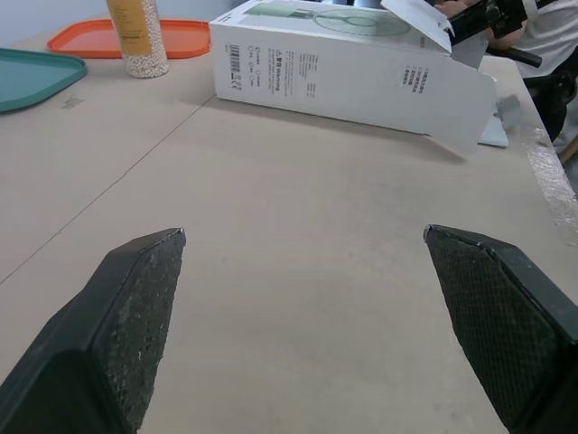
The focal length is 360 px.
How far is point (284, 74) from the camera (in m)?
0.38
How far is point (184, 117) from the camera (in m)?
0.39
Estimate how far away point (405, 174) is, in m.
0.32
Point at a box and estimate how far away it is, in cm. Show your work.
Pixel: (325, 72)
Opposite edges: (210, 23), (494, 89)
Span in the image = √((494 - 210)² + (89 - 23)²) = 292 px
Physical span ≈ 28.5 cm
Distance = focal length · physical span / span in the image = 360 · 28.5 / 292 = 35.1 cm
